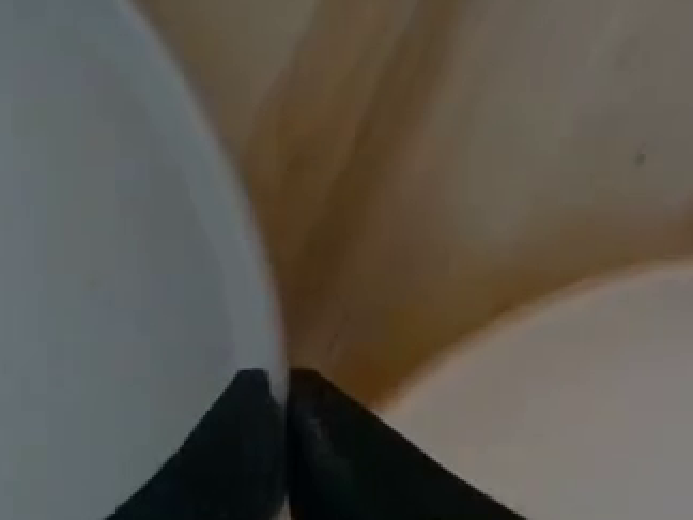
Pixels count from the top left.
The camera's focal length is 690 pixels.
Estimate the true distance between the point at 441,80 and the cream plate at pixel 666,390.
I get 2.9 inches.
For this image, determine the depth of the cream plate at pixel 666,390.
I'd estimate 5.7 inches.
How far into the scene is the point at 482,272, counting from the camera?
Approximately 5.5 inches.
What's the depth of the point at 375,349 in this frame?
That's 5.6 inches.
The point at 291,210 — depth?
It's about 5.4 inches away.
